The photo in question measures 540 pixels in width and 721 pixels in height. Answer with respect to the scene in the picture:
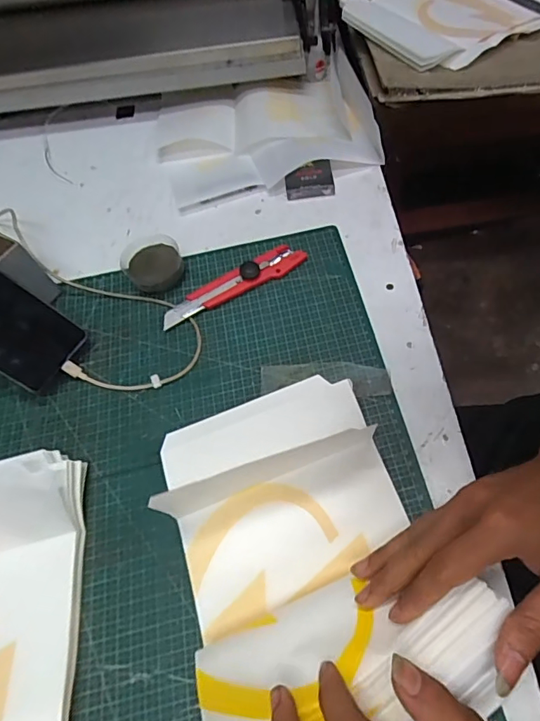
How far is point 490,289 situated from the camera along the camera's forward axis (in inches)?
48.77

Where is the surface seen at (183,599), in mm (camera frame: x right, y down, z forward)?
(-63, 183, 386)

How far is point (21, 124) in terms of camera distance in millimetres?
779

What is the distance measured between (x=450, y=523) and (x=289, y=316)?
27.9 cm

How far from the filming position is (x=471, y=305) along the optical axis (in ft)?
4.054

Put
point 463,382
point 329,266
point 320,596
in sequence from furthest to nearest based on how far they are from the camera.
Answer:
point 463,382 → point 329,266 → point 320,596

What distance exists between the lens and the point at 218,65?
0.668 metres

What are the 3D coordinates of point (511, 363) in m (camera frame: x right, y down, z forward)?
(0.629, 0.008, 1.142)

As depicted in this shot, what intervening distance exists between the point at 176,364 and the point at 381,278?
0.238 metres

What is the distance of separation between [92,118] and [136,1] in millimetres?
191

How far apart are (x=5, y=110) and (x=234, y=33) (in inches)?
14.47

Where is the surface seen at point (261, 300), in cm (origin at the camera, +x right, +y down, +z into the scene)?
(-0.7, -6.7, 51.4)

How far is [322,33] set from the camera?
26.93 inches

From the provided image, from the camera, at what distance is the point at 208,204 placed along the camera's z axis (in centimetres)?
60.9

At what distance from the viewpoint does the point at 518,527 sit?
245 millimetres

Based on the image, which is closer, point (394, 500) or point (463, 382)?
point (394, 500)

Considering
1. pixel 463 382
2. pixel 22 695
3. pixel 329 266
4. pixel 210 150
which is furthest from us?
pixel 463 382

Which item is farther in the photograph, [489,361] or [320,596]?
[489,361]

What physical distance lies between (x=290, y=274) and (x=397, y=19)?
0.399 meters

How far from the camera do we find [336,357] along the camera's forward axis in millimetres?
462

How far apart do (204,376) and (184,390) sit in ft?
0.076

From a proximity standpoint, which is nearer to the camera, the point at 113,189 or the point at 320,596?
the point at 320,596

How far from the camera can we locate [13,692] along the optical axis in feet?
1.195
